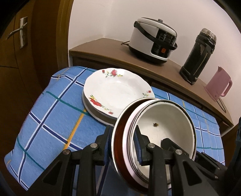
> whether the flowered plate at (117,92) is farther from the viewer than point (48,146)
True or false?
True.
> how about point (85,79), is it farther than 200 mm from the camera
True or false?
True.
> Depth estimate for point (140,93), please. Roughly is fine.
It's about 251 mm away.
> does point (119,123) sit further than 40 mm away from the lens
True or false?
True.
